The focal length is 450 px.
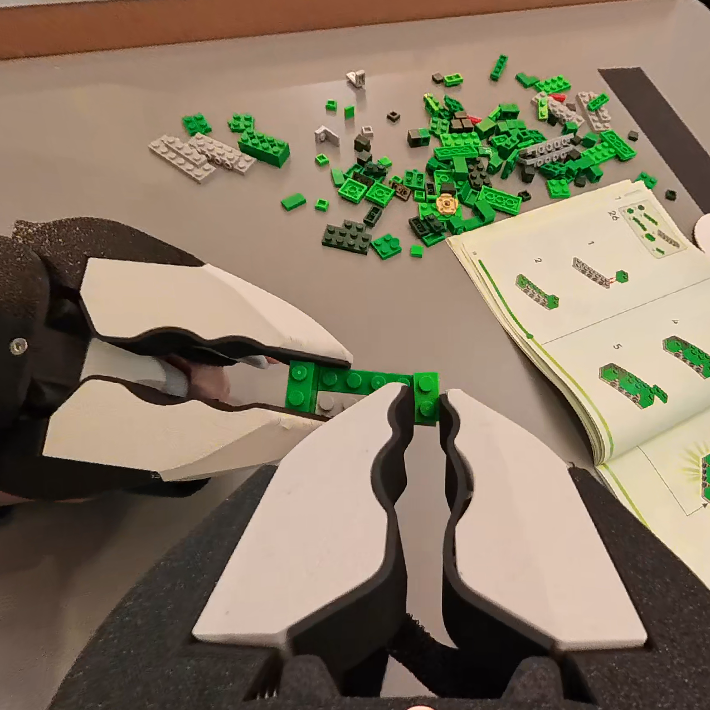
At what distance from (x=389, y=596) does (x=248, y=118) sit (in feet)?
1.29

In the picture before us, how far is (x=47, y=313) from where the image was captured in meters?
0.17

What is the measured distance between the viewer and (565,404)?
269 millimetres

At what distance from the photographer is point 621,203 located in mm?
354

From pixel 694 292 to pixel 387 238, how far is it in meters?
0.22

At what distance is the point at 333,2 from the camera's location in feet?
1.46

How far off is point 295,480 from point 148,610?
33 millimetres

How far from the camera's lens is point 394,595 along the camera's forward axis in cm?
6.6

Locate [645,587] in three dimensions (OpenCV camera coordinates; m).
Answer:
(0.046, 0.036, 0.058)

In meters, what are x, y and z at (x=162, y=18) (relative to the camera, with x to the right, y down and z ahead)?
(-0.137, -0.249, 0.425)

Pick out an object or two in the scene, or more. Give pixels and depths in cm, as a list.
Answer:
- brick strip (353, 383): 14.7 cm
- desk (64, 134): 38.5 cm
- open instruction booklet (660, 354): 25.8 cm

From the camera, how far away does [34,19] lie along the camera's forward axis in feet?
1.34

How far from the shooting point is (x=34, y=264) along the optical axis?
0.566ft

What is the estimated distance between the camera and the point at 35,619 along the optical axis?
0.723 feet

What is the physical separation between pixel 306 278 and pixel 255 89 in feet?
0.61
